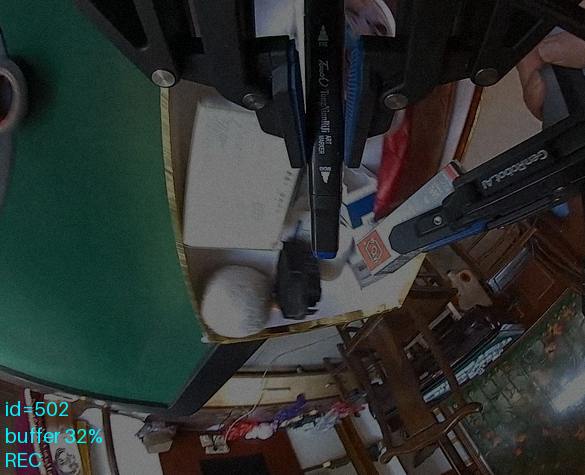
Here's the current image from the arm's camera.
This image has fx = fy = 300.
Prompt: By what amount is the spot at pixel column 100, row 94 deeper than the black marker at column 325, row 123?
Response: ~0.05 m

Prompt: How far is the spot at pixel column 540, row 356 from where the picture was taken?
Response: ~1.72 m

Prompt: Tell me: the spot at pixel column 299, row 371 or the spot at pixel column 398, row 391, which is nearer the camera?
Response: the spot at pixel column 398, row 391

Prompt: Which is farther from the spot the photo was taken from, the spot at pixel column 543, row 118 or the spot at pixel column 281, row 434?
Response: the spot at pixel column 281, row 434

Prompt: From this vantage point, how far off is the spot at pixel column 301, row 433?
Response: ~2.10 m

